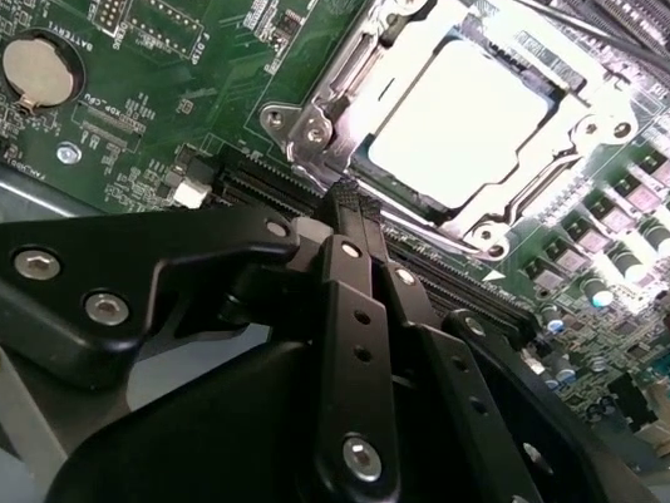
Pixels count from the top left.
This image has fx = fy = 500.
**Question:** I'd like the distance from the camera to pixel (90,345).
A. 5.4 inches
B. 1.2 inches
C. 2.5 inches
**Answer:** C.

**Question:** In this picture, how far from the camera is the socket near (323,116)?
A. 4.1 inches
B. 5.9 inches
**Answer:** B.

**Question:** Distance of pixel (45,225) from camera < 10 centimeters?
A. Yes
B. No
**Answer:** A.

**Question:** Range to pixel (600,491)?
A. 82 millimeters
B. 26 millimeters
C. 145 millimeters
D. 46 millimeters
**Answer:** A.

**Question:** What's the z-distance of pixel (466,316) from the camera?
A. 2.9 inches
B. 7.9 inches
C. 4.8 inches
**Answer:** C.

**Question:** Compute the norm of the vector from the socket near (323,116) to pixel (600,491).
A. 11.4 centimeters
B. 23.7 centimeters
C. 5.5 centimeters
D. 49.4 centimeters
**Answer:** A.

